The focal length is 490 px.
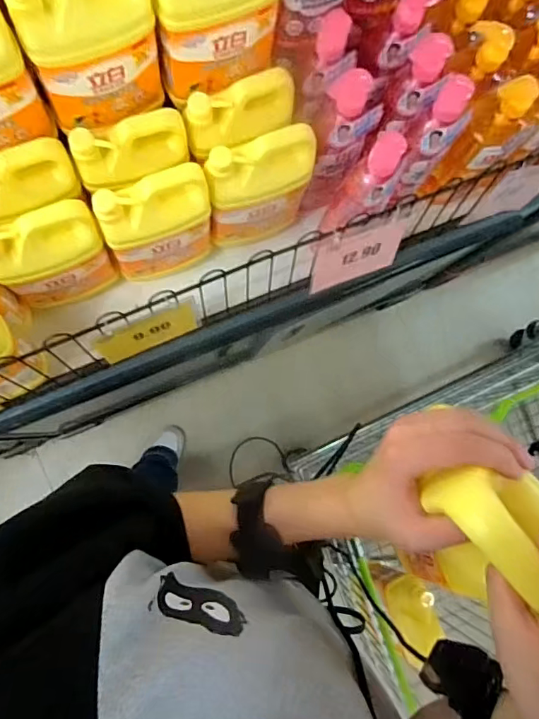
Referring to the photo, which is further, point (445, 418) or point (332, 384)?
point (332, 384)

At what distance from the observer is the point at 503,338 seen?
5.300 feet

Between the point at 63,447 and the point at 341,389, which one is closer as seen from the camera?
the point at 63,447

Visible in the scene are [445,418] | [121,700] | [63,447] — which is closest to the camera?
[121,700]

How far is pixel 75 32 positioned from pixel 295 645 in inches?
24.17

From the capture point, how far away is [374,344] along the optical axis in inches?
60.00

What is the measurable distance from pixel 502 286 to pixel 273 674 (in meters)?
1.581

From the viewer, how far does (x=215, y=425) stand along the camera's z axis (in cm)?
150.3

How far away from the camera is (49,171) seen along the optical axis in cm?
60.3

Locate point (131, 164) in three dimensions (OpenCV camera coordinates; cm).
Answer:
(-17.5, -24.4, 62.8)

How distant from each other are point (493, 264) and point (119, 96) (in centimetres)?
133.6

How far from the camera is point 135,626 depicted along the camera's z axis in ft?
0.726

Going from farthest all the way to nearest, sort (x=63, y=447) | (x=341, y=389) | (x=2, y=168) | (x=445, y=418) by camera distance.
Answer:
1. (x=341, y=389)
2. (x=63, y=447)
3. (x=2, y=168)
4. (x=445, y=418)

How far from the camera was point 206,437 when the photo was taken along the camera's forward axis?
4.945 feet

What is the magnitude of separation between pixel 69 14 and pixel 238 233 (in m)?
0.327

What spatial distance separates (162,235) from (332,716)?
1.857 feet

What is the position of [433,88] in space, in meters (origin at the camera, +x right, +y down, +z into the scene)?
(0.209, -0.344, 0.664)

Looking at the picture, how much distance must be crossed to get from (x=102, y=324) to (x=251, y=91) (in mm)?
347

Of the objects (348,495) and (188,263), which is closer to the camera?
(348,495)

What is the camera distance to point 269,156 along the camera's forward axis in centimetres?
63.0

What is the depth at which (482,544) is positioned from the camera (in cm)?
25.3

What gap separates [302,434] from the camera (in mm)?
1507

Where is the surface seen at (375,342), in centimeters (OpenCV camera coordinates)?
(32.5, -4.7, 152.3)
